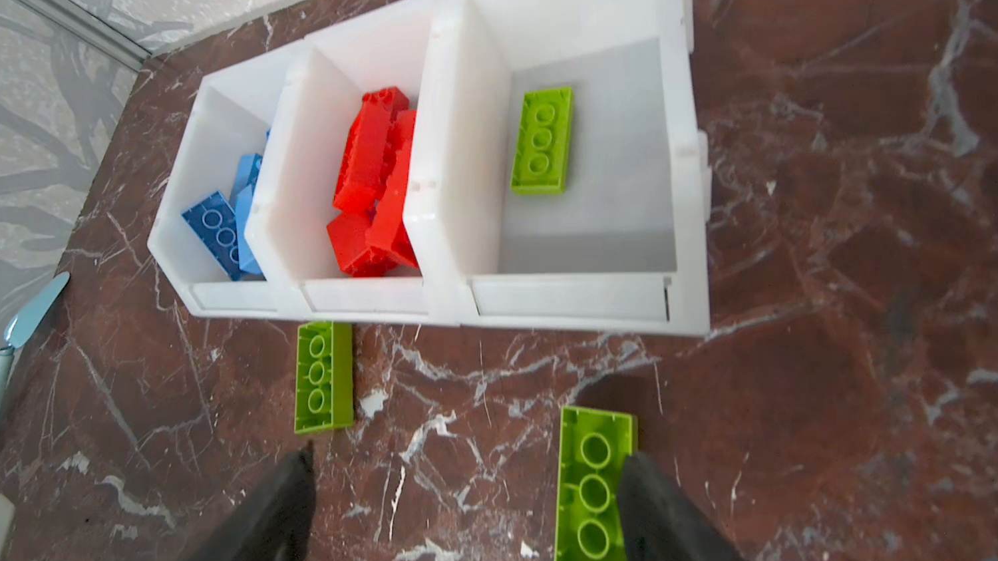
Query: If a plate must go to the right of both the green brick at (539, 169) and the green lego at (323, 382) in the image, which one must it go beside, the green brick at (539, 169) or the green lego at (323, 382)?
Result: the green brick
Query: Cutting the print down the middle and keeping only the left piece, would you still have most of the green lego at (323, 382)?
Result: yes
